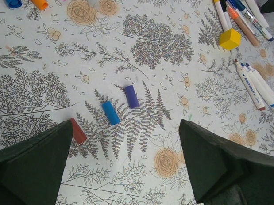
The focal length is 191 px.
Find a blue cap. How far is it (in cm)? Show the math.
Position in the image: (110, 113)
Opposite edges: (104, 101), (116, 123)
Apparent size = sqrt((116 - 104)**2 + (123 - 101)**2) = 25 px
Physical size ~ 3.1 cm
Distance = focal length * physical size / apparent size = 191 * 3.1 / 25 = 23.7 cm
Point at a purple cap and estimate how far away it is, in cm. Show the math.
Position in the image: (131, 96)
Opposite edges: (127, 85), (134, 108)
Apparent size = sqrt((134 - 127)**2 + (108 - 85)**2) = 24 px
Physical size ~ 3.2 cm
Distance = focal length * physical size / apparent size = 191 * 3.2 / 24 = 25.5 cm
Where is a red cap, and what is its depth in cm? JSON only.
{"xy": [77, 130], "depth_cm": 22.2}
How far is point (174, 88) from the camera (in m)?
0.296
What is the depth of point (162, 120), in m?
0.276
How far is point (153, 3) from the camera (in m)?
0.313
